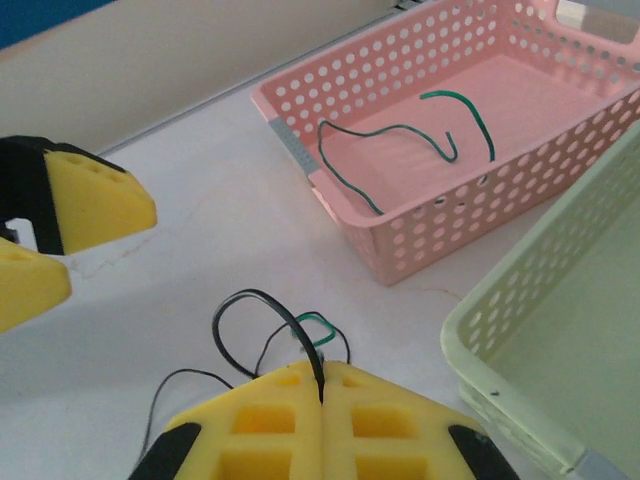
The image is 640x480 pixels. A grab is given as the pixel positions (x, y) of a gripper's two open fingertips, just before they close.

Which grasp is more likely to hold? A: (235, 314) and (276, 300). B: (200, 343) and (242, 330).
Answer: B

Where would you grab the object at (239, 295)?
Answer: [[202, 337], [241, 332]]

